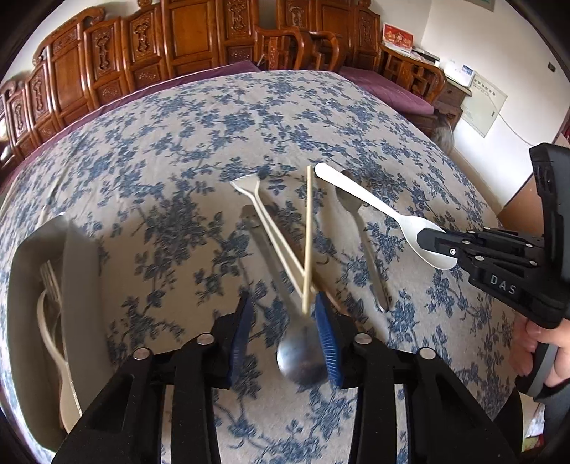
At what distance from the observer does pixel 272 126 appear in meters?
0.284

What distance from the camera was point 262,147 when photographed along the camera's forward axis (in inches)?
10.00

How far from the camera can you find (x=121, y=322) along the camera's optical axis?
0.136 m

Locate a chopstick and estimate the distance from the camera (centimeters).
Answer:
[308, 236], 18.5 centimeters

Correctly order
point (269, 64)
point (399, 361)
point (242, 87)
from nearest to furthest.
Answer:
point (399, 361) → point (242, 87) → point (269, 64)

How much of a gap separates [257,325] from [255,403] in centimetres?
5.9

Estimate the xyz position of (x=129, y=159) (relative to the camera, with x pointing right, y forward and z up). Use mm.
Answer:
(-220, 237, 119)

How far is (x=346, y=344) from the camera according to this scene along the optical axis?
76 millimetres

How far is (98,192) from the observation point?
8.03 inches

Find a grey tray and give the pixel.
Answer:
(21, 286)

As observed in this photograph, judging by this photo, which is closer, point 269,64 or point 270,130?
point 270,130

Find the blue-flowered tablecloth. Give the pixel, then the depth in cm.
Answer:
(200, 150), 24.7 cm

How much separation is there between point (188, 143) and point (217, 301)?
21.8cm

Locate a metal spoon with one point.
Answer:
(301, 357)

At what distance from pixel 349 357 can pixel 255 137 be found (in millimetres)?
272

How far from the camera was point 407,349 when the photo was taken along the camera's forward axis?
14.3cm

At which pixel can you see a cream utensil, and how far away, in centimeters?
(271,228), 18.6 centimeters

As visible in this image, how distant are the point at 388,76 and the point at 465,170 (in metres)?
0.901

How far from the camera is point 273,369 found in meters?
0.134

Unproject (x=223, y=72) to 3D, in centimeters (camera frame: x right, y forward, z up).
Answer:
(-27.3, 72.8, 75.8)

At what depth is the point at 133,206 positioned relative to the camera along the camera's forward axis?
195 millimetres

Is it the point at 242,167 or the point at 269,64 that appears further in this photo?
the point at 269,64
